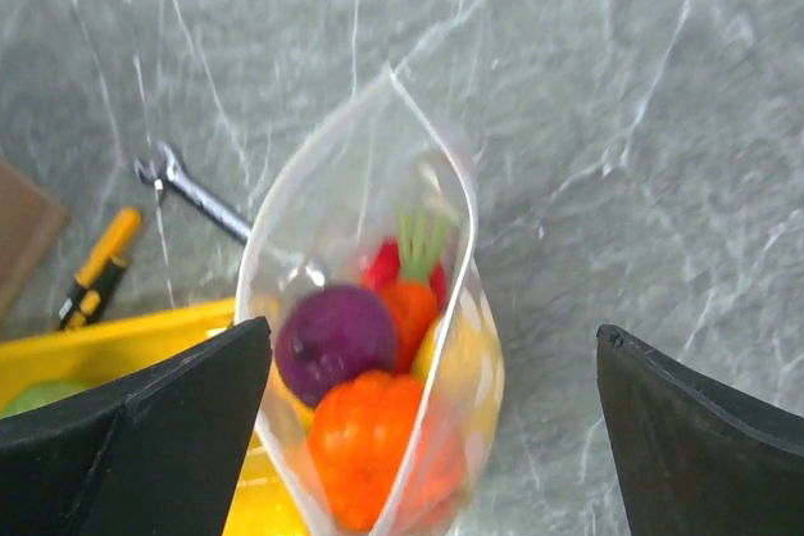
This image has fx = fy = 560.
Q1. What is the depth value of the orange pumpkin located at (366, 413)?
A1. 26.7 centimeters or so.

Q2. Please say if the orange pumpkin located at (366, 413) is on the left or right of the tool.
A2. Looks like left.

